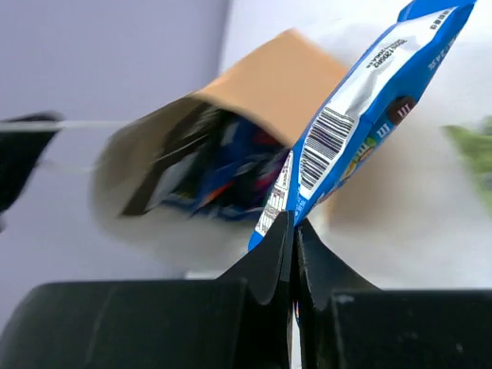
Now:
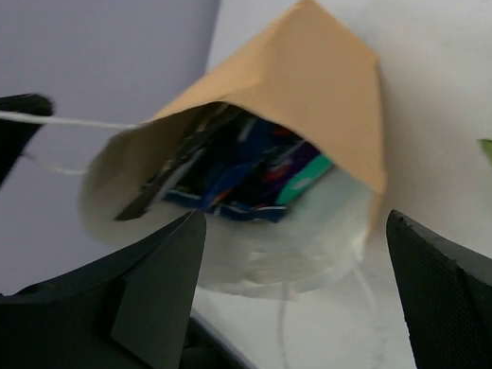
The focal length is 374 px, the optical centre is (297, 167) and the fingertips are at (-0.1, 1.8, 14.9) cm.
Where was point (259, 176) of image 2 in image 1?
[250, 184]
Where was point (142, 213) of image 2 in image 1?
[144, 212]
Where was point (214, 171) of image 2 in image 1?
[205, 175]
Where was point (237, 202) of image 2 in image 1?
[233, 205]
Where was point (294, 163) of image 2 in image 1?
[277, 168]
